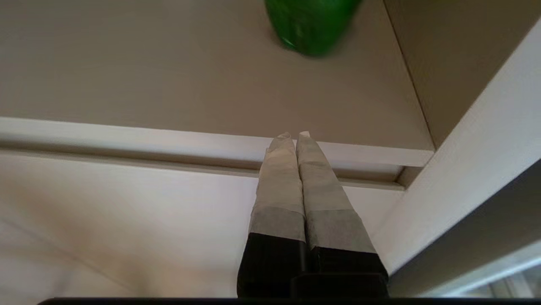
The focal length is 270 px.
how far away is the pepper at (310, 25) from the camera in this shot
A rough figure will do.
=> About 0.19 m.
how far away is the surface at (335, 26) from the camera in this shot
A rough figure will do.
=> About 0.20 m.
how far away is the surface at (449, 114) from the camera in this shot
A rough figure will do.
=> About 0.15 m.
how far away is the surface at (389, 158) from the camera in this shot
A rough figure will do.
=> About 0.17 m.
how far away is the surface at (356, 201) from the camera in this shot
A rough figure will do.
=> About 0.21 m.
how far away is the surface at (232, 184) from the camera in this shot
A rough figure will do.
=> About 0.20 m.
